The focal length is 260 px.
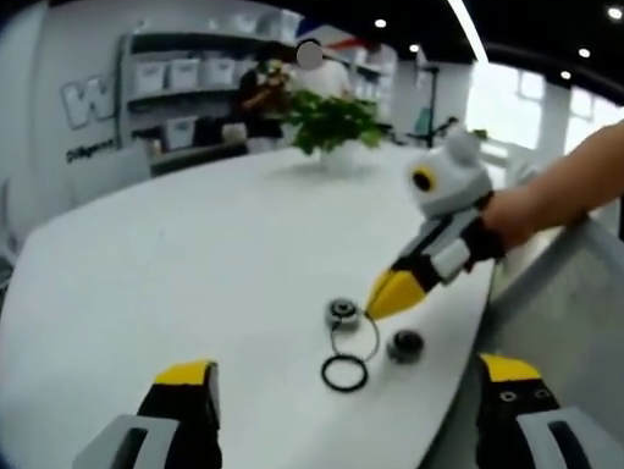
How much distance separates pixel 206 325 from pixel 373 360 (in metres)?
0.201

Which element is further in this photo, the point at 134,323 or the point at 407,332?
the point at 134,323

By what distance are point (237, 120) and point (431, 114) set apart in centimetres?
193.7

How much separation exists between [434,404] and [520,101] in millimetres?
5321

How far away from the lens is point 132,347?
0.797 feet

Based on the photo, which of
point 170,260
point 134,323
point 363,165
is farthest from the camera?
point 363,165

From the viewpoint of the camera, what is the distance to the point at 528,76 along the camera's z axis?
9.227 feet

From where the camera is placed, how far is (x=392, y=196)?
0.709m

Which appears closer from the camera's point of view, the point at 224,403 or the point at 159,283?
the point at 224,403

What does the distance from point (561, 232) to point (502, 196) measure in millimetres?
125

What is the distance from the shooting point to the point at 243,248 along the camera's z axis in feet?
1.485

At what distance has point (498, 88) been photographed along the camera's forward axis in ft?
10.831

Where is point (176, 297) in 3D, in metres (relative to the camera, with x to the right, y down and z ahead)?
(-0.199, 0.088, 0.333)

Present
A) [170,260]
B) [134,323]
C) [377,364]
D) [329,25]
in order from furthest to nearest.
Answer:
[329,25]
[170,260]
[134,323]
[377,364]

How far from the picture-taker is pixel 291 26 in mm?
2247

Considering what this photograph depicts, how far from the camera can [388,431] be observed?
171 millimetres

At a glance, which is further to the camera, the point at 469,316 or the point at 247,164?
the point at 247,164

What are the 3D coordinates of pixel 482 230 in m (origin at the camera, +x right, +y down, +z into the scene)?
(0.152, -0.005, 0.197)

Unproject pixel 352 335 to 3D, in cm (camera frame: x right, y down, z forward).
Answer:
(4.4, 11.5, 27.8)

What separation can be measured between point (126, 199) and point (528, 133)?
17.737 ft

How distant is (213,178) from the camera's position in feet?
2.932

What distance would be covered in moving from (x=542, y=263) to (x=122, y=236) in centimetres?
79.9

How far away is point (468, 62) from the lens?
3.496m
